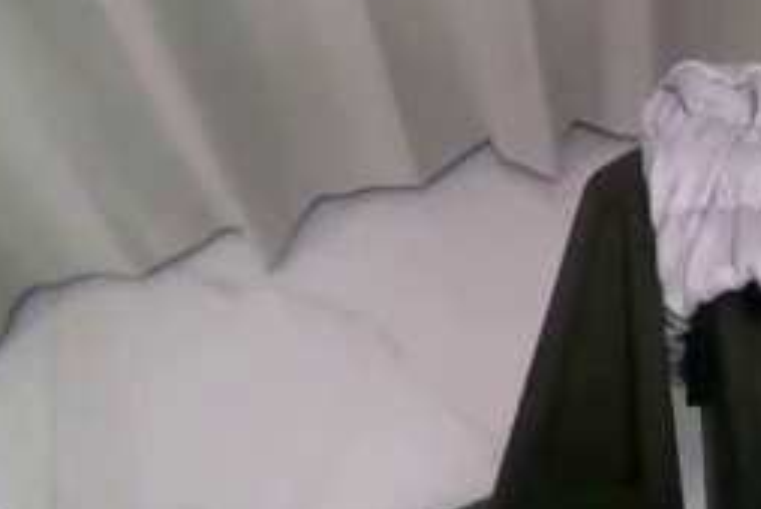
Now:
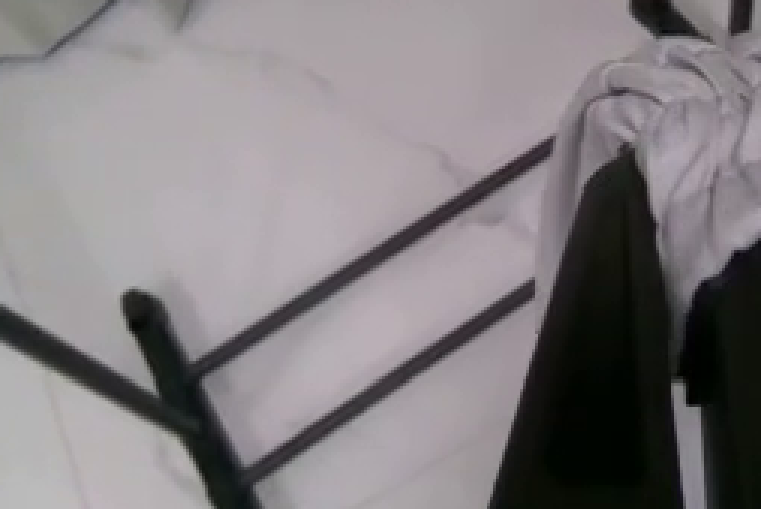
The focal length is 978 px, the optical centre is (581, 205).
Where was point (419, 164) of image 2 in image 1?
[474, 446]
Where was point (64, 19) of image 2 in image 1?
[167, 246]
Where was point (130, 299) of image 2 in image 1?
out of view
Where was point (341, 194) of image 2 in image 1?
[391, 464]
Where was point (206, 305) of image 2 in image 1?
out of view
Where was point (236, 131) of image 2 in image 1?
[302, 380]
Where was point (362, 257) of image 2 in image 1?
out of view
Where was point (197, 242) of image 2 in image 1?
[238, 490]
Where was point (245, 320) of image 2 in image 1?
out of view
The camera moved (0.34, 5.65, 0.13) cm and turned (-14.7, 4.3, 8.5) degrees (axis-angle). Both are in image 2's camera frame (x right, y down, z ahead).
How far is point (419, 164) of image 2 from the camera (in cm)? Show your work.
In image 1: (474, 446)
Lens distortion: small
Corrected for the turn = (474, 446) rotated by (14.7, -4.3, -8.5) degrees = (421, 210)
Parallax in y = 210 - 164 = 46 px
Pixels from centre = 210 - 205 = 5 px
Depth = (focal length * move down - pixels from centre * move ahead) / parallax = (978 * 5.65 - 5 * 0.13) / 46 = (5525.7 - 0.65) / 46 = 5525.05 / 46 = 120.1 cm
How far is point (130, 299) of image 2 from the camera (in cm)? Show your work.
In image 1: out of view, so can't triangulate
Depth ~ 109.7 cm
